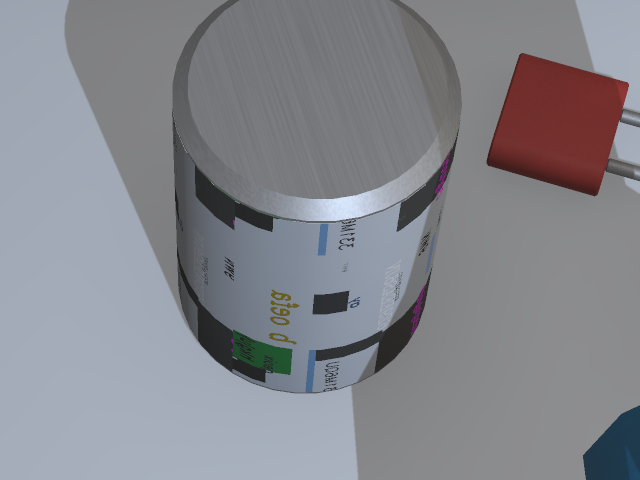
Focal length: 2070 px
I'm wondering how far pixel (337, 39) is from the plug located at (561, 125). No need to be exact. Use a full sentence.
The vector from the plug located at (561, 125) to pixel (337, 39) has a length of 0.13 meters.
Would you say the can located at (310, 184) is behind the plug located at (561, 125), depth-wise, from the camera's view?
no
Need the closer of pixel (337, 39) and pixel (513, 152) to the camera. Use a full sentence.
Between pixel (337, 39) and pixel (513, 152), the one that comes first in depth is pixel (337, 39).
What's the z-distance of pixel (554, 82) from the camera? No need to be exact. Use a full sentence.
Relative to the camera, pixel (554, 82) sits at a depth of 0.64 meters.
